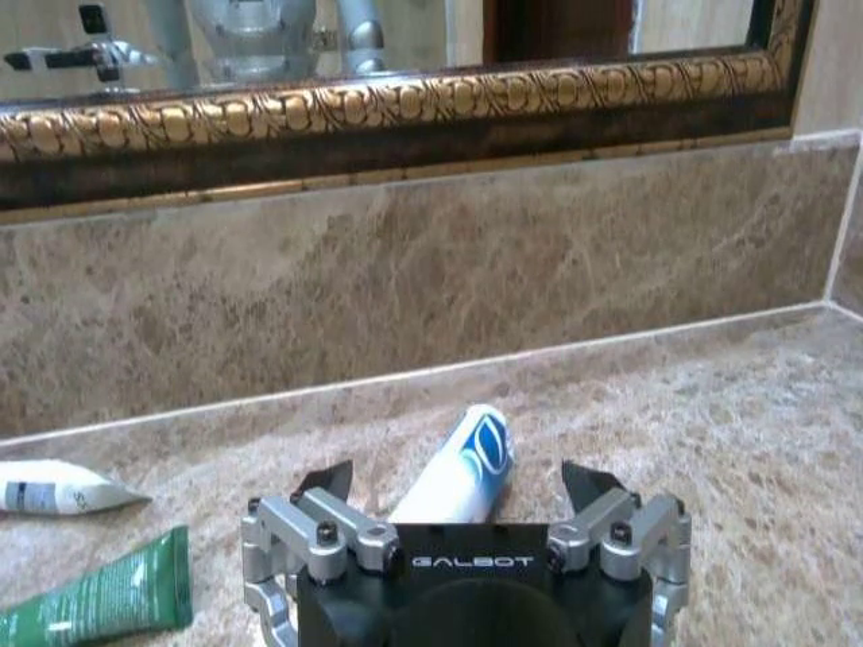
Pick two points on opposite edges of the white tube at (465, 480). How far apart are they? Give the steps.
Real span ≈ 4.0 cm
Opposite edges: (433, 457), (496, 503)
Span in pixels = √((496 − 433)² + (503 − 457)²) = 78 px
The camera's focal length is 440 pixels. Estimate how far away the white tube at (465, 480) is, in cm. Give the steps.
Depth = focal length × real span ÷ span in pixels = 440 × 4.0 ÷ 78 = 22.6 cm
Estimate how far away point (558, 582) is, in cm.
11.6
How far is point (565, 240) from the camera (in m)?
0.37
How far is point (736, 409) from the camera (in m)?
0.32
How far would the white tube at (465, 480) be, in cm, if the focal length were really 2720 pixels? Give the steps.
Depth = focal length × real span ÷ span in pixels = 2720 × 4.0 ÷ 78 = 139.5 cm
